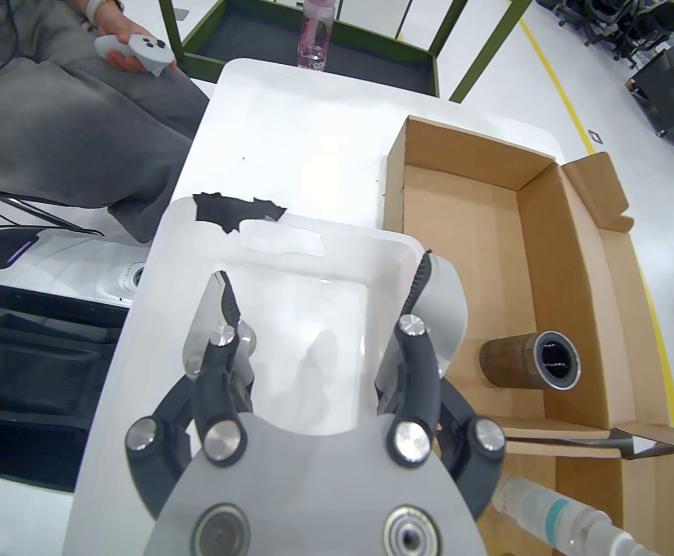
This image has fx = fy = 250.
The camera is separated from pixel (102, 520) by 16.5 centimetres.
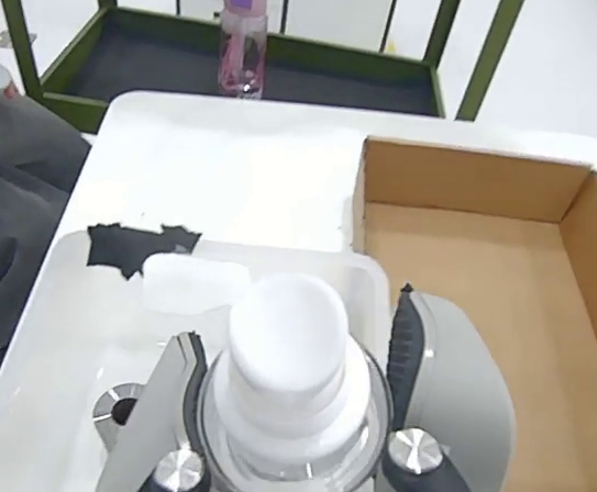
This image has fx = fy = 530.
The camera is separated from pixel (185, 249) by 32.1 centimetres.
